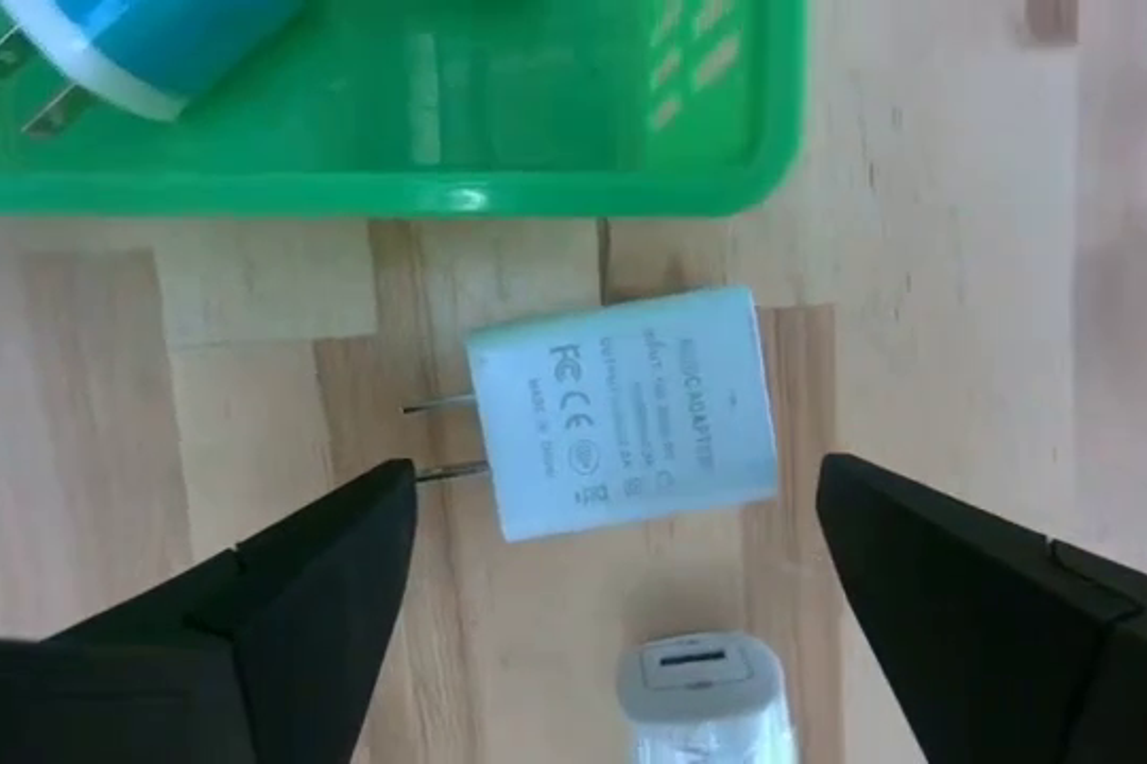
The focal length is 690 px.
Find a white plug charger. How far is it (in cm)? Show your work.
Location: (625, 414)
Edges: (483, 437), (768, 389)
Size in the image = sqrt((768 - 483)^2 + (437 - 389)^2) = 289 px
Actual size: about 4.6 cm
Distance from the camera = focal length * actual size / size in the image = 690 * 4.6 / 289 = 11.0 cm
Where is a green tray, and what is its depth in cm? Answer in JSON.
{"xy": [529, 196], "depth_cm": 7.5}
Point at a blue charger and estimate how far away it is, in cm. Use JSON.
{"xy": [147, 51], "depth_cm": 10.6}
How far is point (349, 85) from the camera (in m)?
0.129
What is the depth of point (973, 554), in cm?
7.3
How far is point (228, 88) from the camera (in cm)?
13.0
